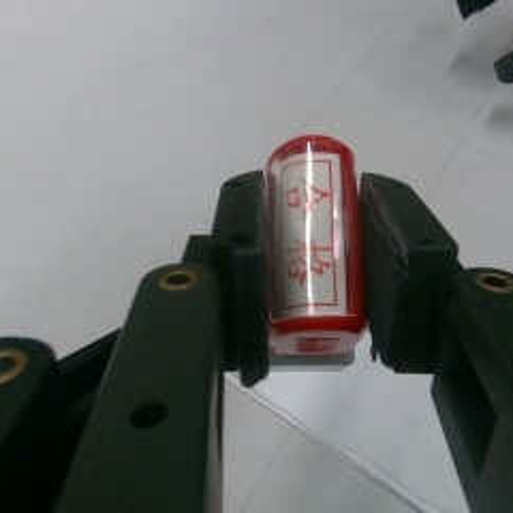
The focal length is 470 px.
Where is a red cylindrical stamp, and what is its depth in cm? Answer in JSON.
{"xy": [315, 300], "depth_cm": 10.0}
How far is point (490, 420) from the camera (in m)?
0.072
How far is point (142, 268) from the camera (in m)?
0.244
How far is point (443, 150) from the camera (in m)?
0.296
